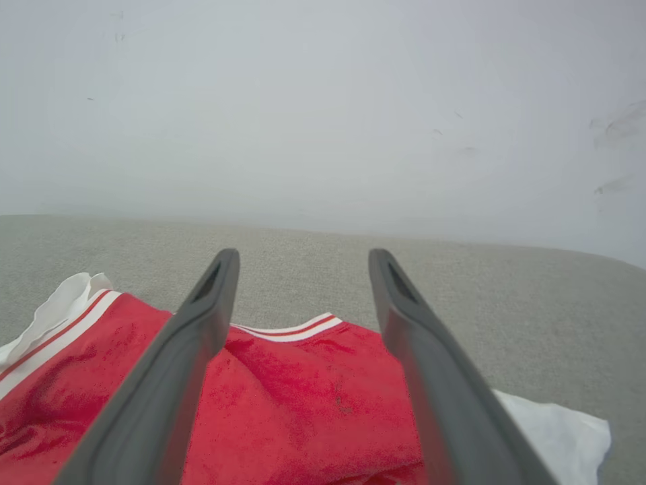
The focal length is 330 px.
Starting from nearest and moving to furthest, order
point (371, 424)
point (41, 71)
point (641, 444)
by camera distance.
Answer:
point (371, 424) < point (641, 444) < point (41, 71)

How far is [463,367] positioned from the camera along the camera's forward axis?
0.071 m

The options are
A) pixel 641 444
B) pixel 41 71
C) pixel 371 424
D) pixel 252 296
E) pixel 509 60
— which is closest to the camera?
pixel 371 424

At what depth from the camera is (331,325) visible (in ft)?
0.932

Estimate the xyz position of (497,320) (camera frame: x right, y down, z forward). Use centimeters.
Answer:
(15.8, 7.1, 30.6)

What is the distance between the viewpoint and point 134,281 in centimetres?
35.6

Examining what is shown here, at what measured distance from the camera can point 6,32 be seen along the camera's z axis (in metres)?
0.505

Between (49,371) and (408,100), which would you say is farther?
(408,100)

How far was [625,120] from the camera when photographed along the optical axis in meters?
0.438

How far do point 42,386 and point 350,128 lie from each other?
0.470 m

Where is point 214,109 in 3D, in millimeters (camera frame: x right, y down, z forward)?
(-179, -220, 524)

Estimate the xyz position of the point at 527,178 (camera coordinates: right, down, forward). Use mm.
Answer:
(306, -97, 503)

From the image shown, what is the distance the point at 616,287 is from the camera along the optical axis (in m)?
0.352

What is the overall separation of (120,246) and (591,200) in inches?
27.02

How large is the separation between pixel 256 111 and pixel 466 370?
1.711 ft

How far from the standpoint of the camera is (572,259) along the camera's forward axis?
400mm

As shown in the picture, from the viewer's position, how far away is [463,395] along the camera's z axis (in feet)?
0.218

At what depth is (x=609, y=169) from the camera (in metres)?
0.476

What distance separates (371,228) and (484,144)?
21.9cm

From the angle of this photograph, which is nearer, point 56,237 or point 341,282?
point 341,282

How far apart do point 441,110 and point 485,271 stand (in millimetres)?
242

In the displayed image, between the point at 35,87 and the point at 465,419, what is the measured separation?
32.20 inches

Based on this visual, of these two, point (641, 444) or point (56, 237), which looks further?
point (56, 237)
